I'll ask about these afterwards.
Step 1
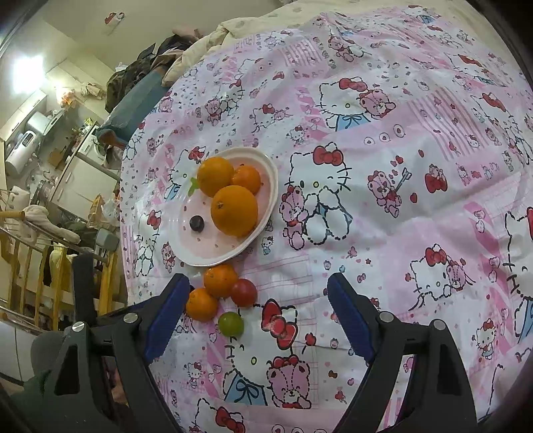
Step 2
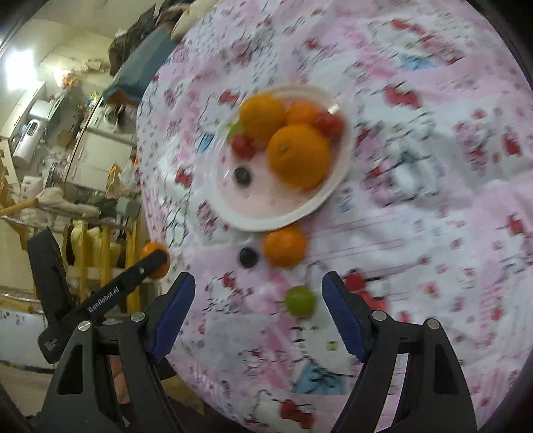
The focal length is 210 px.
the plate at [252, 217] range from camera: 23.1 centimeters
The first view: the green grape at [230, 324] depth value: 21.0 centimeters
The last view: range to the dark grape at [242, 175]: 25.0 centimeters
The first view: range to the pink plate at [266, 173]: 27.9 centimeters
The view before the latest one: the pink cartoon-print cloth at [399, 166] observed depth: 17.6 centimeters
